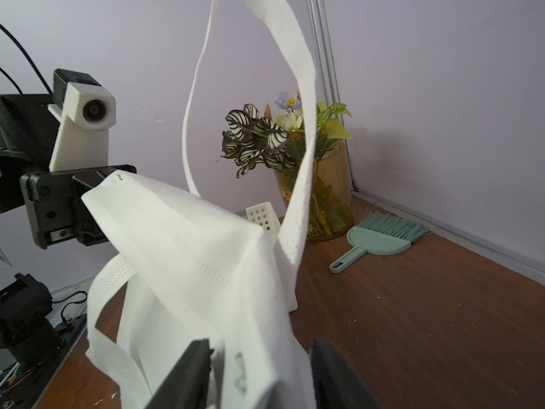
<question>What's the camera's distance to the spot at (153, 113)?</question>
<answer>approx. 0.621 metres</answer>
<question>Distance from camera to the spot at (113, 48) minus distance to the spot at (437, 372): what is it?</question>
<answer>approx. 0.288 metres</answer>
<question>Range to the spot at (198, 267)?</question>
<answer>approx. 0.119 metres</answer>
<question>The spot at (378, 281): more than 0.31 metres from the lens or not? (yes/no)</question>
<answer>yes</answer>
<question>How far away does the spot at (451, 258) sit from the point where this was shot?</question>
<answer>approx. 0.421 metres</answer>
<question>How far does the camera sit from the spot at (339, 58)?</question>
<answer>approx. 0.637 metres</answer>
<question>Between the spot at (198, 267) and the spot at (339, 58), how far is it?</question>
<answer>approx. 0.659 metres</answer>
